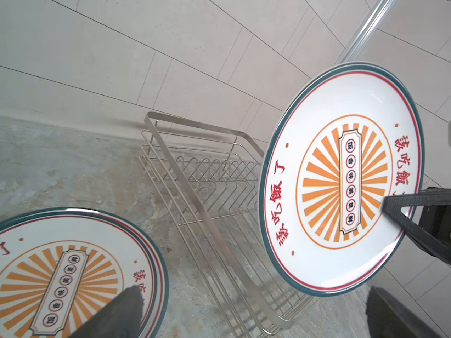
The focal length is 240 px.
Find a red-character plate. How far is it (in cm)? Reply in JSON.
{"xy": [344, 156], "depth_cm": 20.2}
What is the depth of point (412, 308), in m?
0.636
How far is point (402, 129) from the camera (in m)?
0.218
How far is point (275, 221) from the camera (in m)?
0.172
